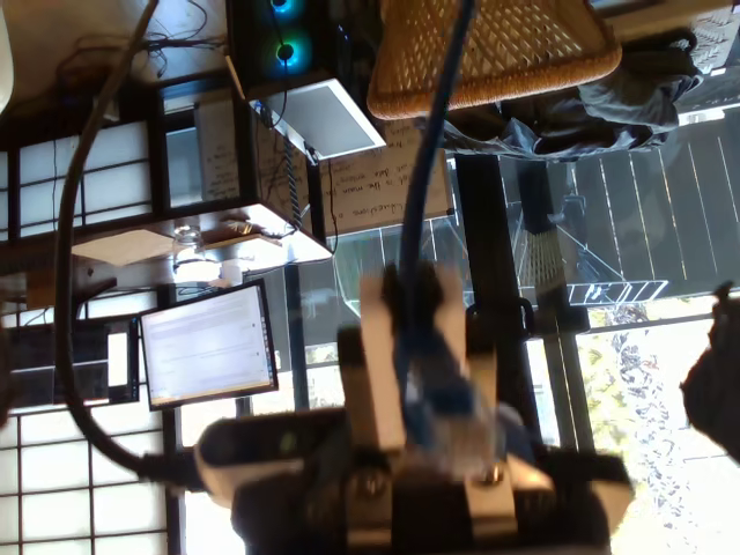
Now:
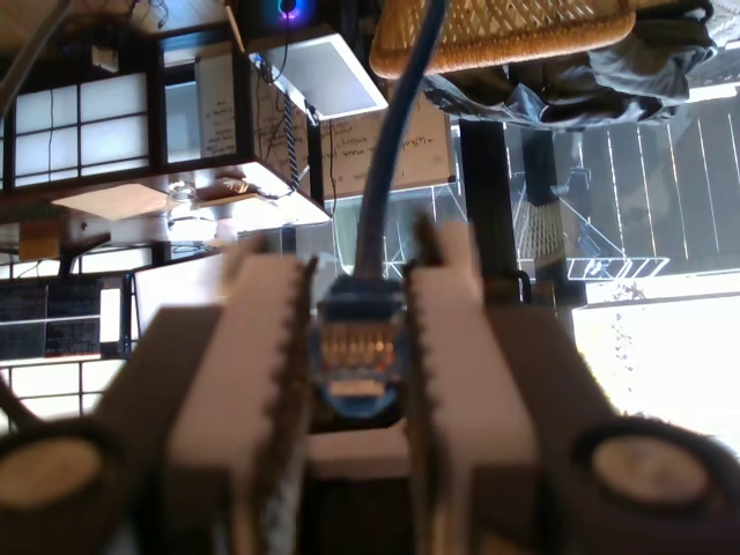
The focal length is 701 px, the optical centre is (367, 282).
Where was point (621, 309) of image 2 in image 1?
[624, 332]
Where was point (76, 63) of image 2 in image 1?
[78, 113]
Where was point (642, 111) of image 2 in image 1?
[633, 139]
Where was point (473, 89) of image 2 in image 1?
[468, 125]
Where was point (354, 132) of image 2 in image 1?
[352, 170]
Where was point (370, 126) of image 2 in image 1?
[368, 163]
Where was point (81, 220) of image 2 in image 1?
[88, 266]
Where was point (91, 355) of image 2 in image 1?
[100, 400]
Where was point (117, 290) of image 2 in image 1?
[124, 335]
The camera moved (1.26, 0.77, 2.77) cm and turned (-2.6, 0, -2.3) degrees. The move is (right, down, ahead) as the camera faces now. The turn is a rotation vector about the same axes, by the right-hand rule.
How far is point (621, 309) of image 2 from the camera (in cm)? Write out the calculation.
Match in image 1: (624, 332)
Lens distortion: small
With the camera's turn undone = (624, 332) rotated by (2.6, 0, 2.3) degrees = (622, 310)
Disparity in x = 622 − 621 = 1 px, too small to triangulate
Estimated depth ≈ 307.8 cm
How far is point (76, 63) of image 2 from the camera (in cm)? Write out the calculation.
Match in image 1: (78, 113)
Lens distortion: small
With the camera's turn undone = (78, 113) rotated by (2.6, 0, 2.3) degrees = (82, 67)
Disparity in x = 82 − 76 = 6 px, too small to triangulate
Estimated depth ≈ 249.0 cm
